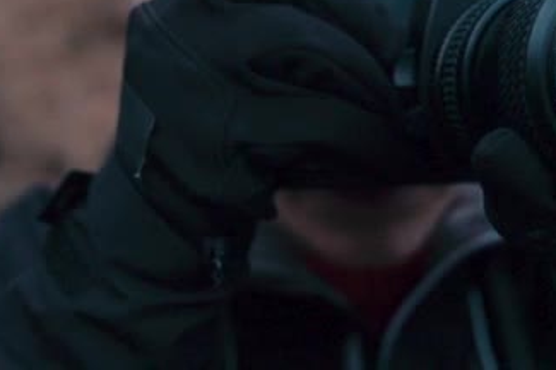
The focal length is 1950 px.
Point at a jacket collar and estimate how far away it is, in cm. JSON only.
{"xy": [442, 242], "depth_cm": 93.8}
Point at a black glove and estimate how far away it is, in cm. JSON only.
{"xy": [259, 77], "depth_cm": 82.0}
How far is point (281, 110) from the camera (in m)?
0.821
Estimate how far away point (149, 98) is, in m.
0.838
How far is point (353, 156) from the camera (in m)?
0.826
